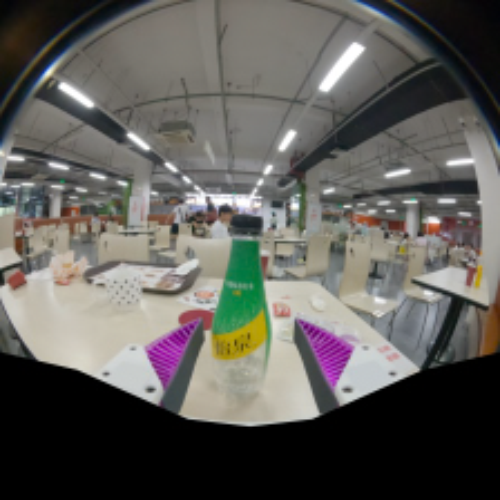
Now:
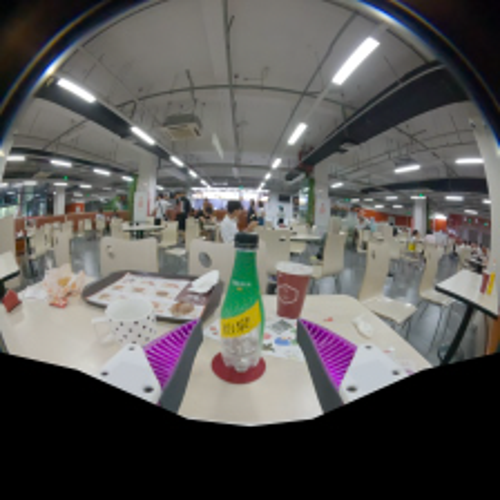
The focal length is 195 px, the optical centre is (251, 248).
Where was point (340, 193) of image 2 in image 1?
[332, 198]
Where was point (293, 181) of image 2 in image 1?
[285, 188]
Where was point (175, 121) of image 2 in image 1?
[169, 128]
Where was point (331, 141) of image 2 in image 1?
[321, 148]
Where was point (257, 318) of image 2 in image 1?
moved
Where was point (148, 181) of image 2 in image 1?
[142, 186]
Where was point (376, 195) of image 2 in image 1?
[368, 200]
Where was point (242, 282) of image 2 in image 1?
moved
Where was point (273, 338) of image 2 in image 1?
hidden
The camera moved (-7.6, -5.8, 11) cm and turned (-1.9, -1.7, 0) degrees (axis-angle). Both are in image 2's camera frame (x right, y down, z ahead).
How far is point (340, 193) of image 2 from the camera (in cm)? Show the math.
Match in image 1: (332, 198)
Lens distortion: too large to triangulate
Depth by eye ~ 711.8 cm
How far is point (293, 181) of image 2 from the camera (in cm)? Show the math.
Match in image 1: (285, 188)
Lens distortion: small
Corrected for the turn = (285, 188) rotated by (1.9, 1.7, 0) degrees = (291, 180)
Parallax in x = 291 - 293 = -2 px, too small to triangulate
Depth by eye ~ 749.2 cm
